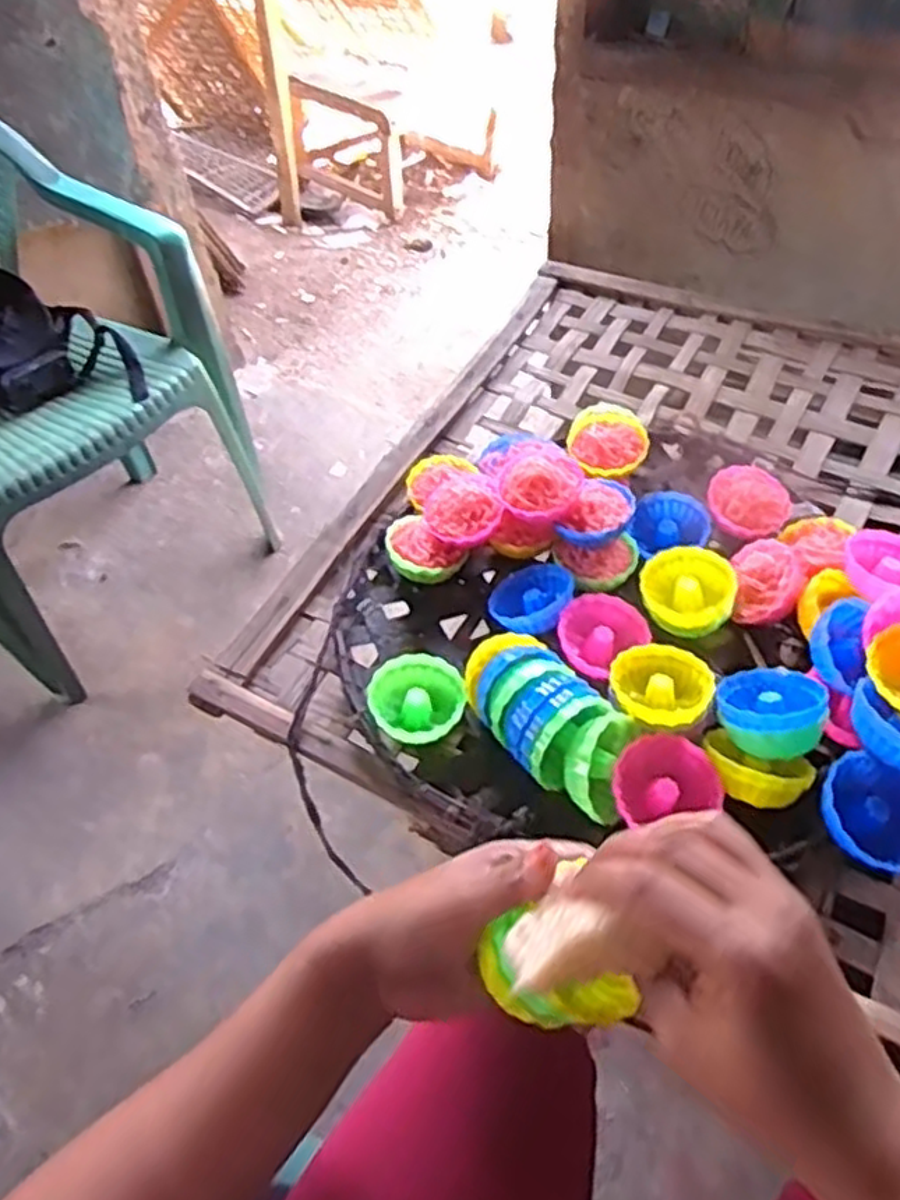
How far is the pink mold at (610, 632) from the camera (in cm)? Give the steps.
Opposite edges: (570, 665), (635, 607)
True size ≈ 6.0 cm
Apparent size = √((635 - 570)² + (665 - 607)²) = 87 px
Focal length ≈ 850 px
Depth = focal length × true size / apparent size = 850 × 6.0 / 87 = 58.6 cm
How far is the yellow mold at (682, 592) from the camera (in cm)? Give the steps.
Opposite edges: (639, 590), (737, 590)
True size ≈ 6.8 cm
Apparent size = 737 - 639 = 98 px
Depth = focal length × true size / apparent size = 850 × 6.8 / 98 = 59.0 cm
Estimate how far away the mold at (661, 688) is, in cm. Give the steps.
Opposite edges: (608, 687), (715, 687)
True size ≈ 6.7 cm
Apparent size = 715 - 608 = 107 px
Depth = focal length × true size / apparent size = 850 × 6.7 / 107 = 53.2 cm
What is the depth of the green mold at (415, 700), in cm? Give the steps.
Opposite edges: (365, 700), (467, 700)
True size ≈ 6.6 cm
Apparent size = 467 - 365 = 102 px
Depth = focal length × true size / apparent size = 850 × 6.6 / 102 = 55.0 cm
